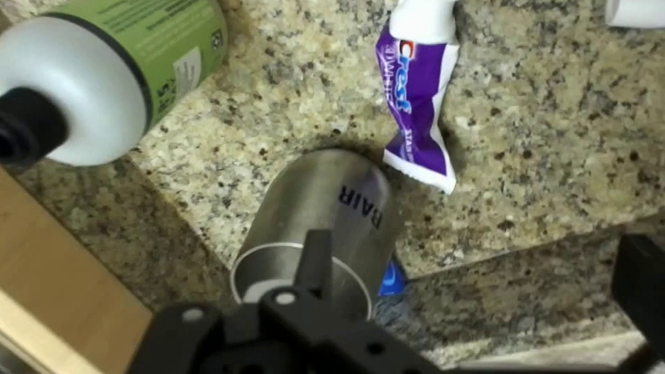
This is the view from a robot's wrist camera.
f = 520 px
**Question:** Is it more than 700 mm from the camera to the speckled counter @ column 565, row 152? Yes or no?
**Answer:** No

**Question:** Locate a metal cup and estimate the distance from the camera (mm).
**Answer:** column 331, row 209, 283 mm

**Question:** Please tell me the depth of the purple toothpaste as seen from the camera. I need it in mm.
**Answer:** 301 mm

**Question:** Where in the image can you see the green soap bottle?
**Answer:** column 133, row 60

